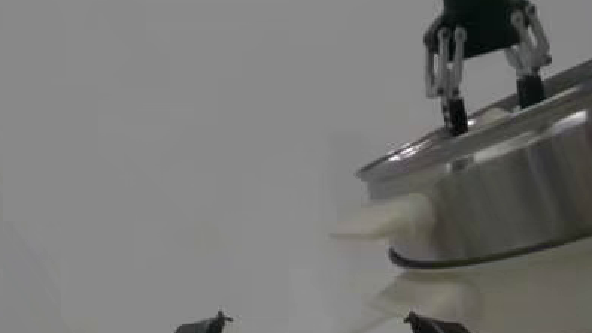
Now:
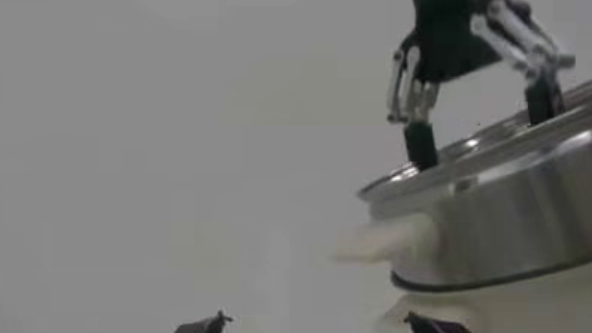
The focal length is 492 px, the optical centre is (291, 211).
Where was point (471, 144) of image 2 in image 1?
[470, 124]
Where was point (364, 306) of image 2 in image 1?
[360, 285]
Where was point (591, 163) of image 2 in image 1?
[585, 142]
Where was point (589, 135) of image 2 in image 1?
[584, 114]
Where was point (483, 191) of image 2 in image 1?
[480, 170]
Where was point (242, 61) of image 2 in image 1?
[239, 41]
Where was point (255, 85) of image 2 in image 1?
[253, 65]
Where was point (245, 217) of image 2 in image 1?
[243, 196]
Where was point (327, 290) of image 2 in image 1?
[324, 269]
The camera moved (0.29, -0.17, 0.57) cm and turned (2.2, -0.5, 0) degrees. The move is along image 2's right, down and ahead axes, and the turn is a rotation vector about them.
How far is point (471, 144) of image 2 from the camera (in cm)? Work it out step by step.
In image 1: (470, 124)
Lens distortion: small
With the camera's turn undone = (470, 124) rotated by (-2.2, 0.5, 0) degrees = (474, 143)
Disparity in x = 474 - 471 = 3 px, too small to triangulate
Estimated depth ~ 47.3 cm
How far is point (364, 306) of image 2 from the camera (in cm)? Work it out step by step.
In image 1: (360, 285)
Lens distortion: small
With the camera's turn undone = (360, 285) rotated by (-2.2, 0.5, 0) degrees = (365, 305)
Disparity in x = 365 - 364 = 1 px, too small to triangulate
Estimated depth ~ 66.3 cm
